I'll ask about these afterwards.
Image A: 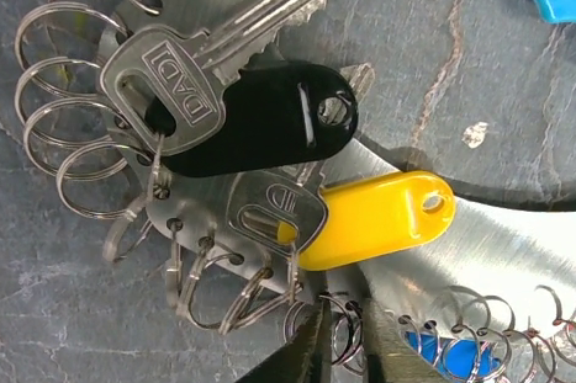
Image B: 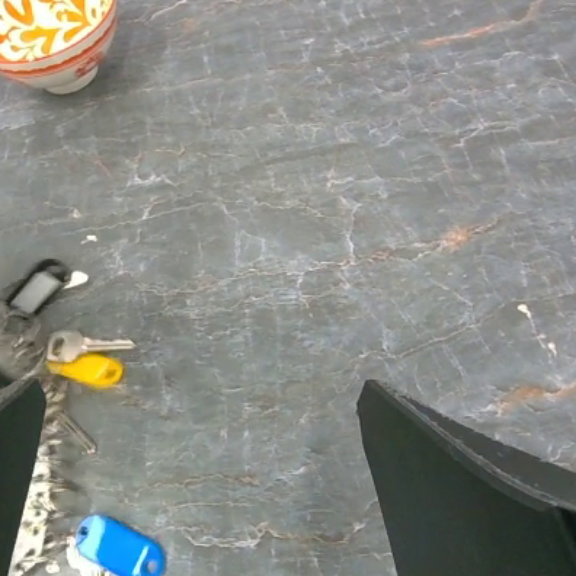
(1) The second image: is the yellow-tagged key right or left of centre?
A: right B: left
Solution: B: left
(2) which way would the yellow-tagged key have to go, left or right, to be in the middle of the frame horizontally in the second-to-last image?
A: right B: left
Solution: B: left
